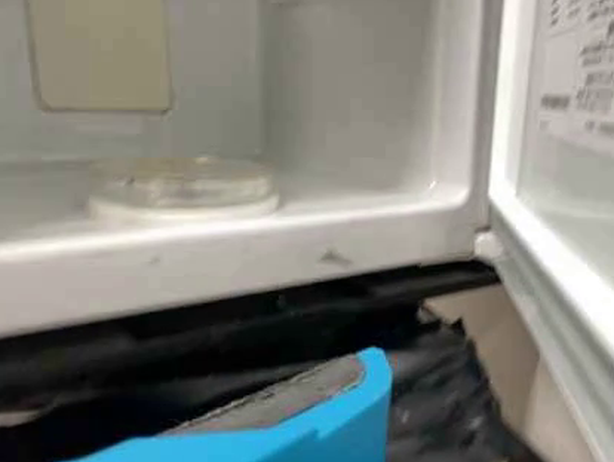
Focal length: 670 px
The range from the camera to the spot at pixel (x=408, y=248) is 38.1 cm.
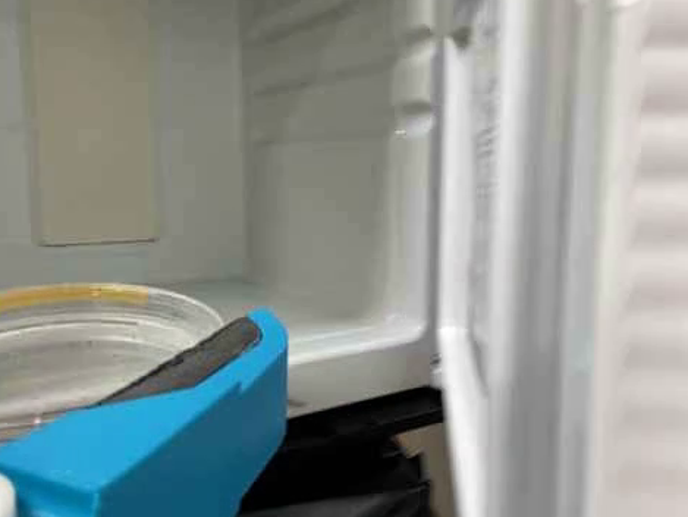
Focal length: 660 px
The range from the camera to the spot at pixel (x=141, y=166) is 54.5 cm.
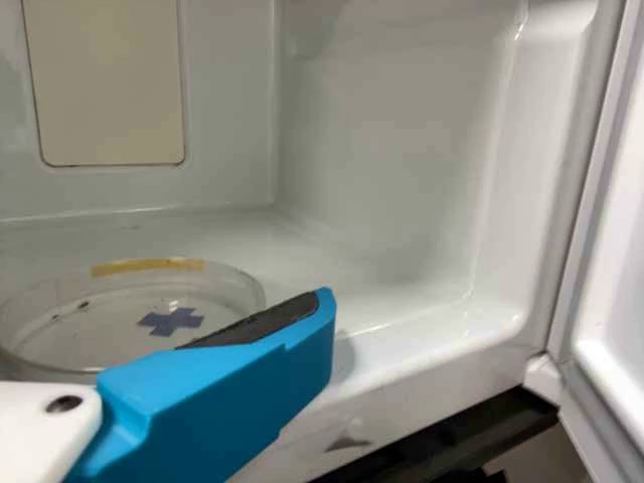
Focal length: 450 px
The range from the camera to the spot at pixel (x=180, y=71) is 33.1 cm.
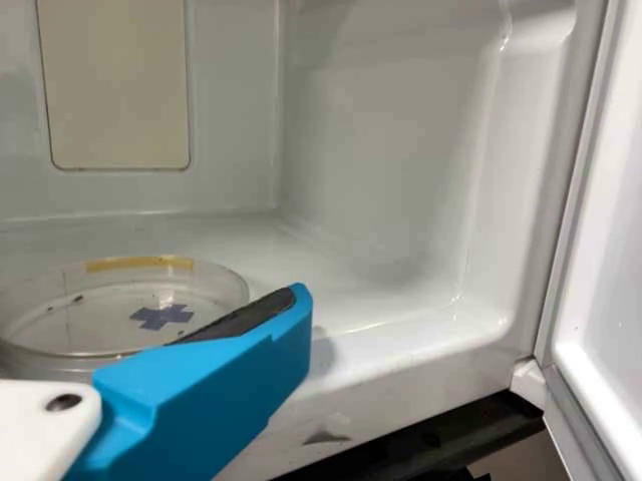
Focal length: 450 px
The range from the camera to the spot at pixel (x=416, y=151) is 25.0 cm.
